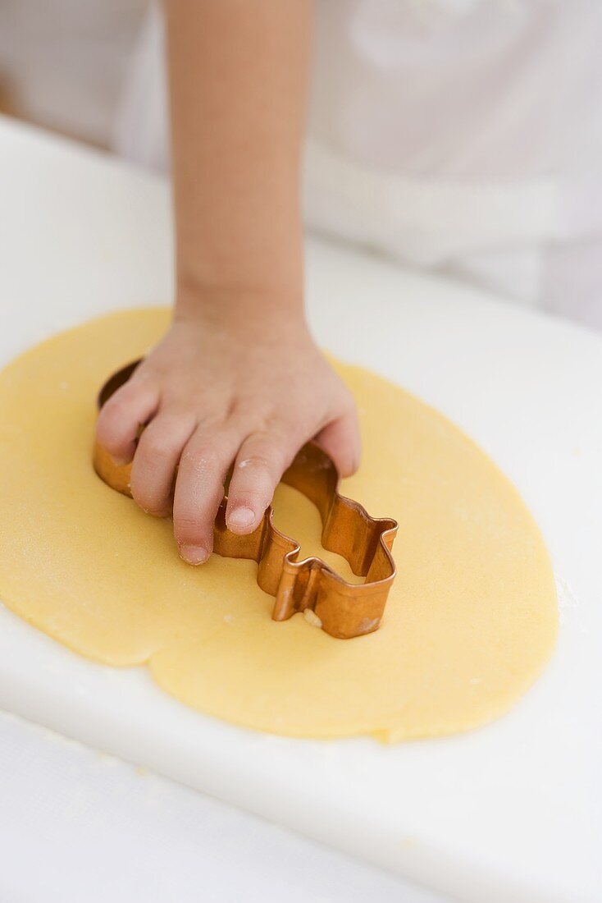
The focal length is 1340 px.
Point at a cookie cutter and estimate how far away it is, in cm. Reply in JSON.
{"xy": [284, 551], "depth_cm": 39.5}
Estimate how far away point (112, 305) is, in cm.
51.2
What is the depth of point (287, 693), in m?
0.379
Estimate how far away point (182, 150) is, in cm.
47.9
